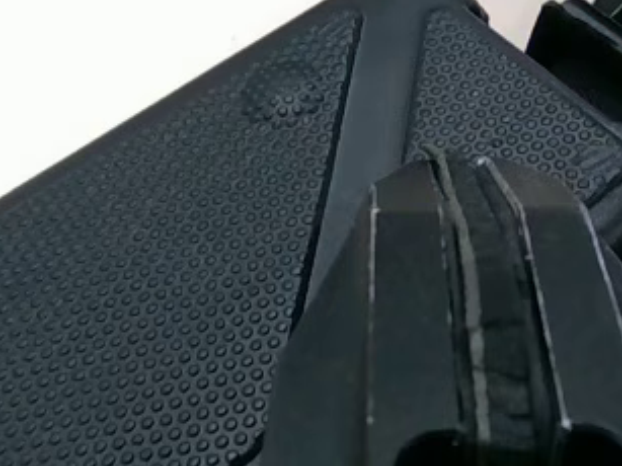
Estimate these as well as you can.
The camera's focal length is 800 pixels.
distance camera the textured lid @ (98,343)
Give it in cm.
10.1 centimetres from the camera.
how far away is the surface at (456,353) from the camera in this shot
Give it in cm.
The camera is 5.9 centimetres from the surface at (456,353).
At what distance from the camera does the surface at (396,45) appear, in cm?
Maybe 12.0 centimetres.
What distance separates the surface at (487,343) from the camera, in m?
About 0.059 metres.
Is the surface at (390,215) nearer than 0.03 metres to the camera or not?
no
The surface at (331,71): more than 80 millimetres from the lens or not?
yes
